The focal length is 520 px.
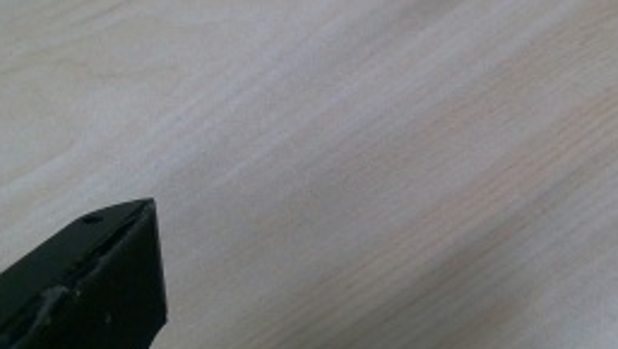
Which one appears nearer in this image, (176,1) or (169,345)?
(169,345)

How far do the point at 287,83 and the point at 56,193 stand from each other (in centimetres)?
6.9

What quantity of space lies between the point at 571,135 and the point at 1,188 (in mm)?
156

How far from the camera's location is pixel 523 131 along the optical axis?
139mm

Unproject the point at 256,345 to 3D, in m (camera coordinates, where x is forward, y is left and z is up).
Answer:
(0.134, 0.013, -0.044)

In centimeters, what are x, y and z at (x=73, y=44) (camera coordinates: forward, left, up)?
(15.8, 6.6, 3.7)

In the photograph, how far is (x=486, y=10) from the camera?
147mm

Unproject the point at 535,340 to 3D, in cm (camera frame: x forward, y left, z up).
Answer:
(12.7, -5.8, -4.3)

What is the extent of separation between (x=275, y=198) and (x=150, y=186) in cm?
3.4

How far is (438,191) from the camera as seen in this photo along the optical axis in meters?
0.138

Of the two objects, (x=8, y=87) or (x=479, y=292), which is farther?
(x=8, y=87)

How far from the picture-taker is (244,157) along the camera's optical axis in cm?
14.5

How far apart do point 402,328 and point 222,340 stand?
0.151ft

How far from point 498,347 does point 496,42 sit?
0.275ft

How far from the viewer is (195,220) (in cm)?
14.3

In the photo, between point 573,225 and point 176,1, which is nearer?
point 573,225

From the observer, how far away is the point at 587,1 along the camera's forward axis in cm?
14.4

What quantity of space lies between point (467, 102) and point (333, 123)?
0.125ft

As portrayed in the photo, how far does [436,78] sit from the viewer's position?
0.475ft

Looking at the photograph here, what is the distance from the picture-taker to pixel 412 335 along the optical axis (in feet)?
0.428

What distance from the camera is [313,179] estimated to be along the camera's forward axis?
142 millimetres
